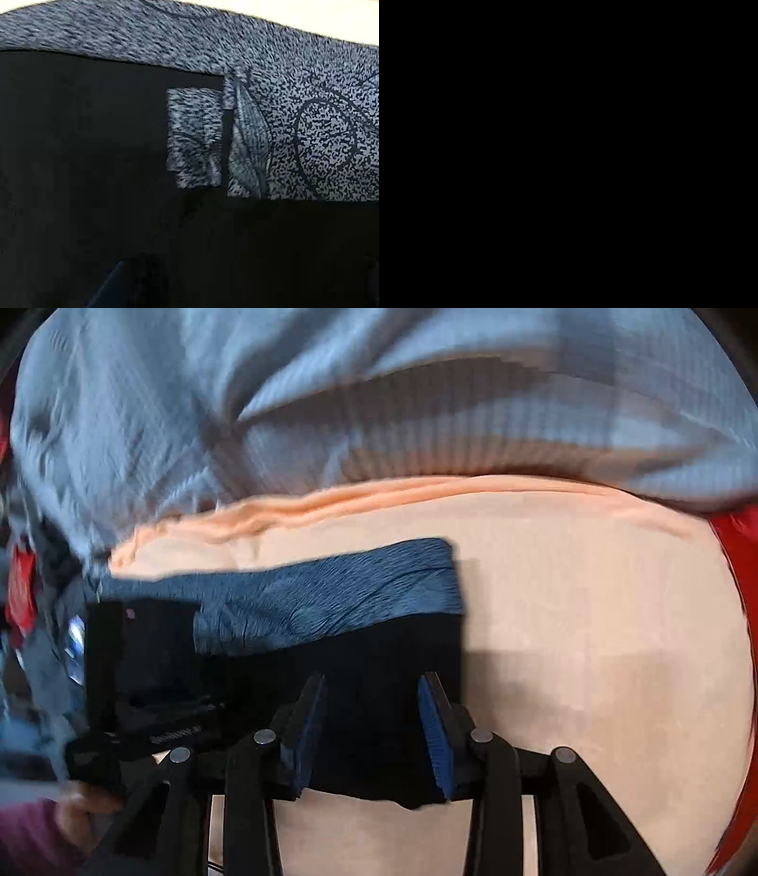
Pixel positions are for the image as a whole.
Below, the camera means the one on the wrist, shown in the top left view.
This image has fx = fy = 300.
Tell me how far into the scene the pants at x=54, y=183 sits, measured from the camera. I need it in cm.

12.4cm

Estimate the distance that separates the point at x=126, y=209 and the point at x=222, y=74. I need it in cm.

7.2cm

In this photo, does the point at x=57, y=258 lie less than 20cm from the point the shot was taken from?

yep

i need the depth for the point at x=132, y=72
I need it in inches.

5.3in

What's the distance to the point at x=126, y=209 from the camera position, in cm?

11.9cm

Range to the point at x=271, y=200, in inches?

4.5in

